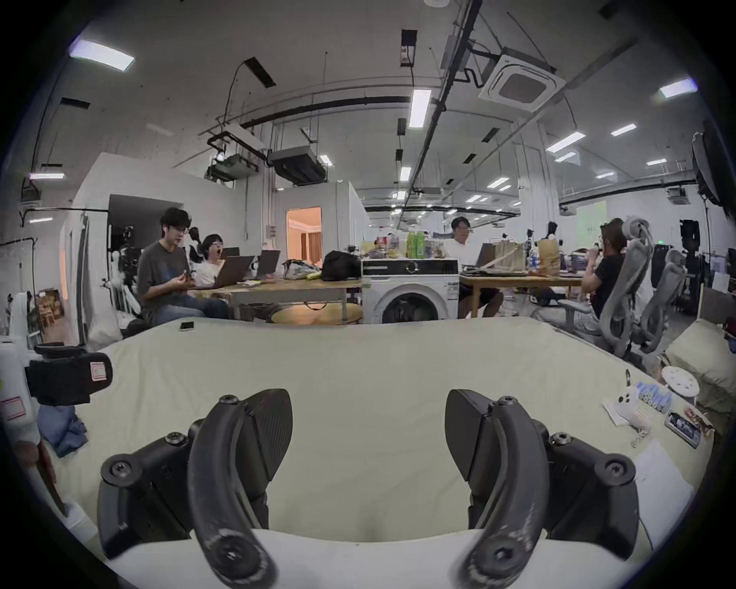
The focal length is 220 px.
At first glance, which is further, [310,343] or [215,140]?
[215,140]

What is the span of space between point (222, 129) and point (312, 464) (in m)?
6.074

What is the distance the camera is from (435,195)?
24.934ft

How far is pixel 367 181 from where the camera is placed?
7.297 meters

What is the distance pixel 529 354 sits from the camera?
1.761 feet

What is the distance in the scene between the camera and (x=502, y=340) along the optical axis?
675mm

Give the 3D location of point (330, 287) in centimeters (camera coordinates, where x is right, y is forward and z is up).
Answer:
(-18.6, 106.6, 3.6)

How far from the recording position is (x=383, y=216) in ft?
25.383

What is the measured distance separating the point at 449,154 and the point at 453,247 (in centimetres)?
720.4

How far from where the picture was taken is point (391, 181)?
7277mm

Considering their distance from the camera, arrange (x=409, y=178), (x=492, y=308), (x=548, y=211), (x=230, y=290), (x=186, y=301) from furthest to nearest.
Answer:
(x=409, y=178) > (x=548, y=211) > (x=492, y=308) > (x=186, y=301) > (x=230, y=290)

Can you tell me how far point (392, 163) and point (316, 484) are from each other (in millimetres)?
8300

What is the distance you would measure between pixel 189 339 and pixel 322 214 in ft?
19.208

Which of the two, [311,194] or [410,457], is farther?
[311,194]

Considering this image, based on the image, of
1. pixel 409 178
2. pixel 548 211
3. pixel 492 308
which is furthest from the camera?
pixel 409 178

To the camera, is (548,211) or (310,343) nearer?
(310,343)

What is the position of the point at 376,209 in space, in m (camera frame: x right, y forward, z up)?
(0.309, 7.646, 3.156)

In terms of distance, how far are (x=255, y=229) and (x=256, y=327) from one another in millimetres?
5587

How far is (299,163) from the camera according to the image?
4.560 meters

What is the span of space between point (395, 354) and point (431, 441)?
36.3cm

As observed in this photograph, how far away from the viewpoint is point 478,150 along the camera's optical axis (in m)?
6.212

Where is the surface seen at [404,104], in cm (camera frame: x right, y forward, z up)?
(100.7, 447.3, 526.9)

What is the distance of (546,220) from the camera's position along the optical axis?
14.991 feet
